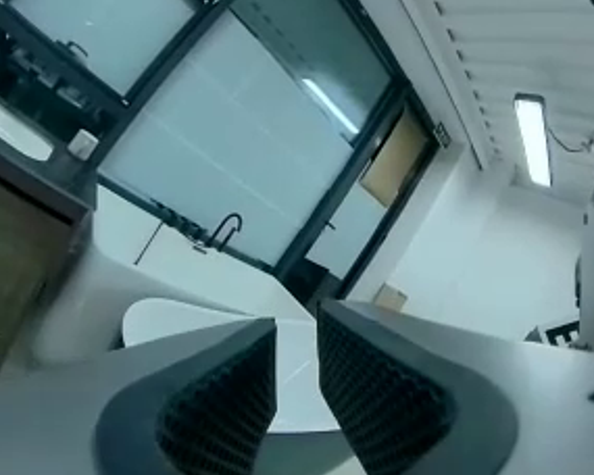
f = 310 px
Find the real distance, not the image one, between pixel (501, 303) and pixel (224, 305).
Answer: 288cm.
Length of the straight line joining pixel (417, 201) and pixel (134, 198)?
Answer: 257cm.
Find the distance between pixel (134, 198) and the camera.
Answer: 174cm.
